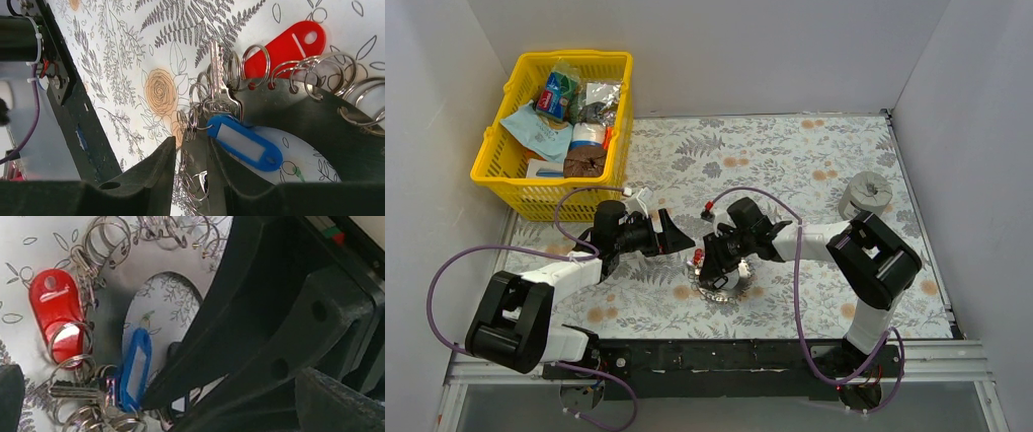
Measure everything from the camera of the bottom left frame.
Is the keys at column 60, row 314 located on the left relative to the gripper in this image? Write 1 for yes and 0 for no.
1
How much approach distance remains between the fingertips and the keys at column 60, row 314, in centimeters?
5.8 centimeters
